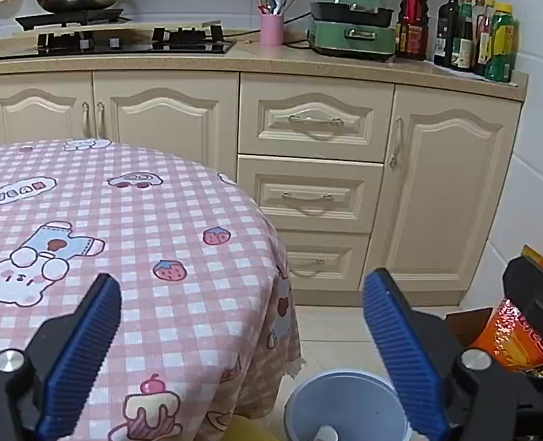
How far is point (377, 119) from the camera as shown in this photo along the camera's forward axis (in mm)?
1025

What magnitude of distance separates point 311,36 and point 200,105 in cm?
45.9

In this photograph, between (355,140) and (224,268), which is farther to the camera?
(355,140)

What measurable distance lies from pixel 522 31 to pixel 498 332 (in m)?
0.834

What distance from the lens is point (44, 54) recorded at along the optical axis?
1.005 meters

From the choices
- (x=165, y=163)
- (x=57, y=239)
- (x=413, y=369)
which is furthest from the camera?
(x=165, y=163)

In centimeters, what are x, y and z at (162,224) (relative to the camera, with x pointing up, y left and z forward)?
(-0.5, 10.7, 39.5)

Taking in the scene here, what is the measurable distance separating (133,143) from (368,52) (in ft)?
2.318

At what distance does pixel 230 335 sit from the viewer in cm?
27.7

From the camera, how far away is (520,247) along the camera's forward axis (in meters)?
1.014

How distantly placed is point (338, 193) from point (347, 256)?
220 millimetres

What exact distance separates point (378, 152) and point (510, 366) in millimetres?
668

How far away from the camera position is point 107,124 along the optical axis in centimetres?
103.8

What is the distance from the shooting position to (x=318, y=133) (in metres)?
1.049

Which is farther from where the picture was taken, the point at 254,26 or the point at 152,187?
the point at 254,26

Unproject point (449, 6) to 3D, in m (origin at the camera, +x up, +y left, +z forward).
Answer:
(0.645, -0.574, 1.064)

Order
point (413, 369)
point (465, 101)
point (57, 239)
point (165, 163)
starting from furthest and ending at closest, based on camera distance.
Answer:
1. point (465, 101)
2. point (165, 163)
3. point (57, 239)
4. point (413, 369)

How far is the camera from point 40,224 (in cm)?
37.3

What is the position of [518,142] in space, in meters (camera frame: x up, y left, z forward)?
(0.203, -0.726, 1.025)

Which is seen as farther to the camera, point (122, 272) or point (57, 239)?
point (57, 239)

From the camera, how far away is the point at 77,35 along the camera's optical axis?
1067mm

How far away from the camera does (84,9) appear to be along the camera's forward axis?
110.5 centimetres

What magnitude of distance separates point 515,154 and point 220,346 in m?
1.115
